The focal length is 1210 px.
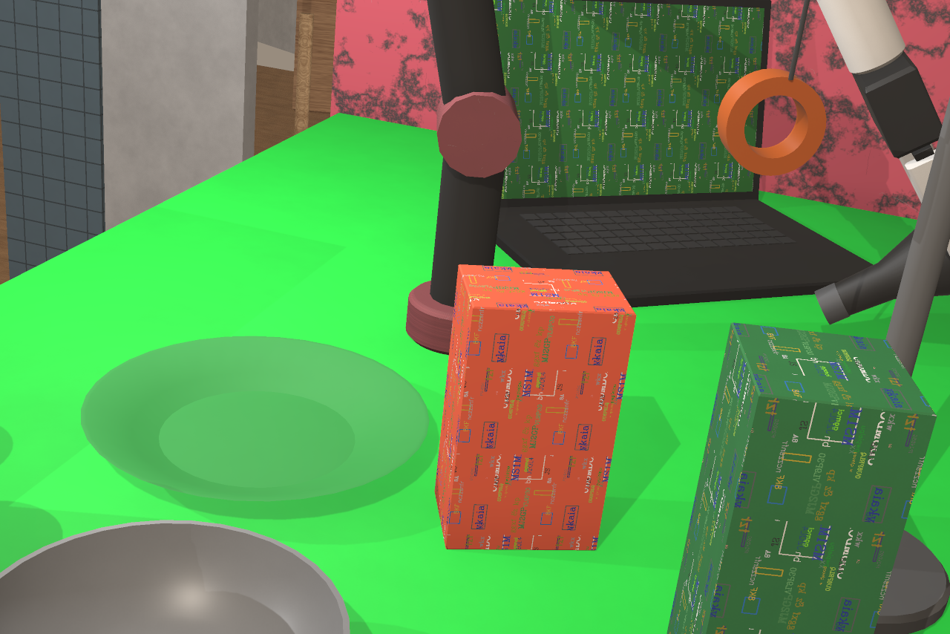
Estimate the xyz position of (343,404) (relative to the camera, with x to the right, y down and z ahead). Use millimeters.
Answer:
(-90, 60, 826)

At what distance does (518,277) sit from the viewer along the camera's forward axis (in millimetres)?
678

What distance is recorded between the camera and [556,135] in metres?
1.247

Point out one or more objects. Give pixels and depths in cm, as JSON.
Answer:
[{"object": "plate", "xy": [254, 418], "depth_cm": 80.1}]

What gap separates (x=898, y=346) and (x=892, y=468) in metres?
0.158

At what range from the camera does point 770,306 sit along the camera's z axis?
43.17 inches

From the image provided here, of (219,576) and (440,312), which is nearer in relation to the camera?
(219,576)

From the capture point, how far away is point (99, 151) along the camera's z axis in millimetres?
2441

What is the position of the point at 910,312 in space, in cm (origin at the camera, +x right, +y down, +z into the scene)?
(22.9, -0.2, 63.6)

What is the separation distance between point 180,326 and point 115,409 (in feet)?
0.553

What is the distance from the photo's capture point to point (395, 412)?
0.803 metres

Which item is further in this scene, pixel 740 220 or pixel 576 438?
pixel 740 220

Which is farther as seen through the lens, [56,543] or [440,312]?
[440,312]

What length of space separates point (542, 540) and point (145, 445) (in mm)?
254

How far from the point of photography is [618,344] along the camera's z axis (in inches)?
25.70

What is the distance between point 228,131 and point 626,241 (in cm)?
91.2

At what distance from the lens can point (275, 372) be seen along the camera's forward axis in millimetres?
851

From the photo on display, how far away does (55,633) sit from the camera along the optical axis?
1.860 ft
